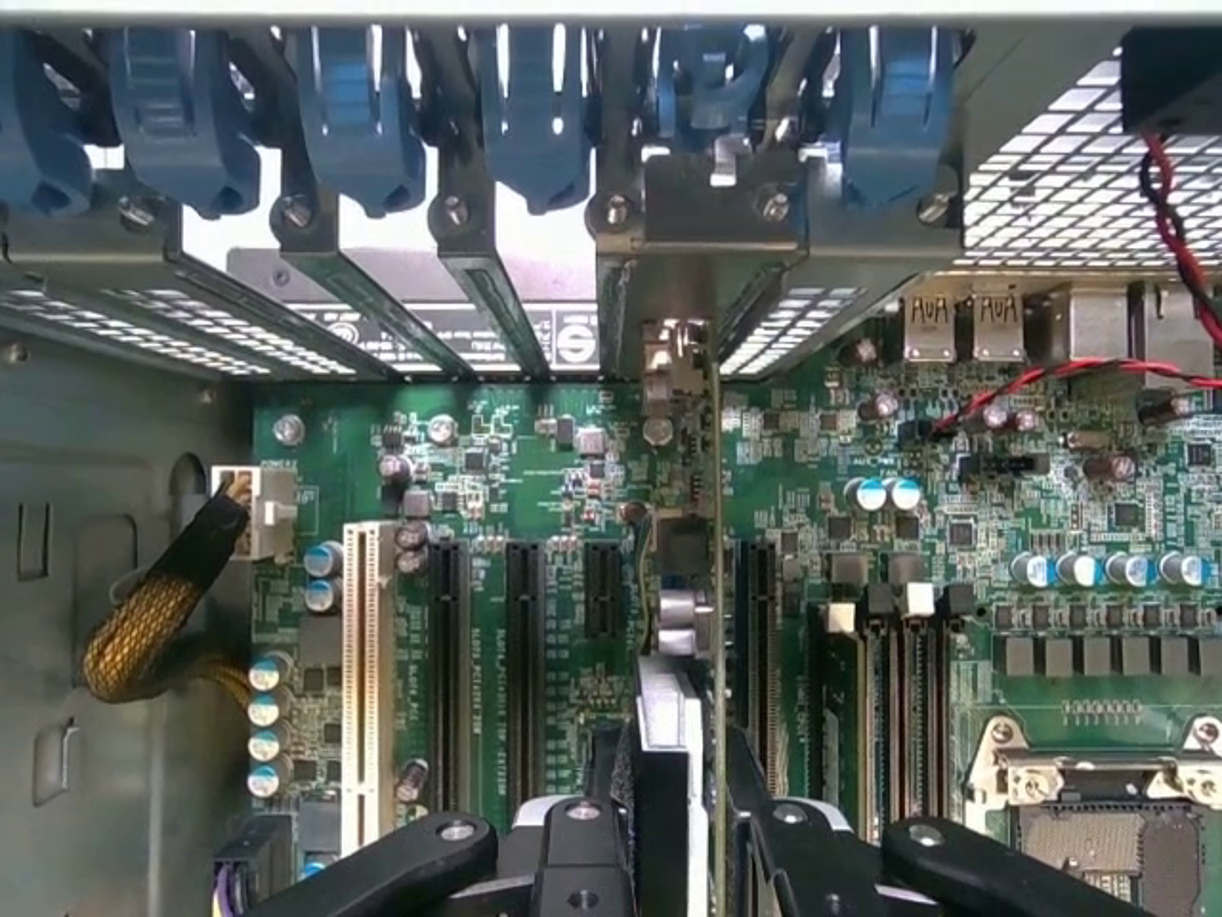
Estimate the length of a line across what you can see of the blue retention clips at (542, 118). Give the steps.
Actual size ≈ 1.1 cm
Opposite edges: (484, 123), (585, 115)
Apparent size = √((585 - 484)² + (123 - 115)²) = 101 px
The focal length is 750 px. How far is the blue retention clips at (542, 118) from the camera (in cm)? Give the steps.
Distance = focal length × actual size / apparent size = 750 × 1.1 / 101 = 8.2 cm
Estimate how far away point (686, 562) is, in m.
0.139
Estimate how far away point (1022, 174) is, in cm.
12.1
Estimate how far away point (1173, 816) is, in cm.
20.1
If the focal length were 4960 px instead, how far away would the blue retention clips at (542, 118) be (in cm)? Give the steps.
Distance = focal length × actual size / apparent size = 4960 × 1.1 / 101 = 54.0 cm
